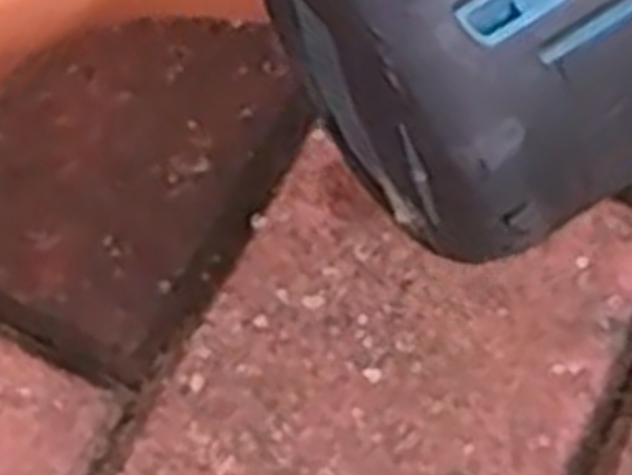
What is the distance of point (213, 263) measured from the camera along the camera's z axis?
1.315 ft

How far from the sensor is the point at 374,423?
382 millimetres

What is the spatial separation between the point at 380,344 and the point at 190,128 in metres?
0.09

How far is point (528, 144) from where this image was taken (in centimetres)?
16.9

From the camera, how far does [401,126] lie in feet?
0.57

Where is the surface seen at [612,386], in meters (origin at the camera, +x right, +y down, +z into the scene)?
(0.081, 0.041, 0.391)

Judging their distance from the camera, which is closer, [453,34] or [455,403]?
[453,34]

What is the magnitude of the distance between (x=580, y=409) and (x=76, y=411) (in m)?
0.14

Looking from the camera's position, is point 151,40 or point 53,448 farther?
point 151,40

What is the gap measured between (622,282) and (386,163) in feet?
0.73

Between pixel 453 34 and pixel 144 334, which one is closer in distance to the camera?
pixel 453 34

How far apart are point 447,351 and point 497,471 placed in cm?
3.5

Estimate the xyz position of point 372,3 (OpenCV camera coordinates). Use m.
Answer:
(0.007, -0.027, 0.166)

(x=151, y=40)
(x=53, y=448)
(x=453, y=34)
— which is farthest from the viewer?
(x=151, y=40)

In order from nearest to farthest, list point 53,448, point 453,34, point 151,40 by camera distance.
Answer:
point 453,34, point 53,448, point 151,40

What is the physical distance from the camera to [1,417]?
1.253 feet

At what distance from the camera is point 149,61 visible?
0.42 metres

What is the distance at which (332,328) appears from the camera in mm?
391

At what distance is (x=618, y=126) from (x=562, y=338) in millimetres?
219

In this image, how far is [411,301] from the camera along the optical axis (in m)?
0.39

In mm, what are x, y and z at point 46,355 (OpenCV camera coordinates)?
(-74, 32, 390)

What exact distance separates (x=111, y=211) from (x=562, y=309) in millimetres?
129

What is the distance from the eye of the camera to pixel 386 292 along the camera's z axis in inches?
15.50
